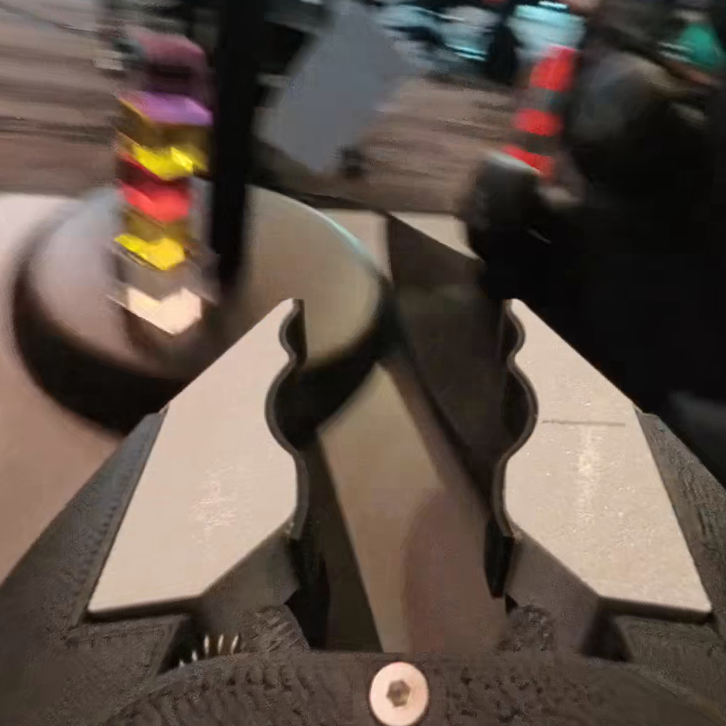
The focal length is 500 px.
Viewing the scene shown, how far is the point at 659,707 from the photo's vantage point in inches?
1.88

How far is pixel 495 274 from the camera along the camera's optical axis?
43.2cm

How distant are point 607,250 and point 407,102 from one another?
2.887 meters

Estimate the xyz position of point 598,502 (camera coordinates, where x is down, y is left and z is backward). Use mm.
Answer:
(21, -36, -73)

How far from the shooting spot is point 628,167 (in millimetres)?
276

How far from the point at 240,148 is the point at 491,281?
24.7 cm

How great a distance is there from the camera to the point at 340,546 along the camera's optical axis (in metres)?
0.265

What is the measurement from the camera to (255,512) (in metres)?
0.076

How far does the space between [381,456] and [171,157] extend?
0.644ft

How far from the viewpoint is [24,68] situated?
1972mm

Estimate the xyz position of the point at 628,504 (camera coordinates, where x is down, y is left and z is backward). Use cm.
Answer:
(2.1, -4.0, -7.2)

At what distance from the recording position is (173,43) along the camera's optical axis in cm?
20.9

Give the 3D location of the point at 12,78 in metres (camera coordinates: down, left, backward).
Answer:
(-1.034, 1.247, -1.899)

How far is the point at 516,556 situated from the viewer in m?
0.070

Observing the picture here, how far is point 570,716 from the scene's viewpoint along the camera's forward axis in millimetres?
48

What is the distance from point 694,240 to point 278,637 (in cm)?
29.8
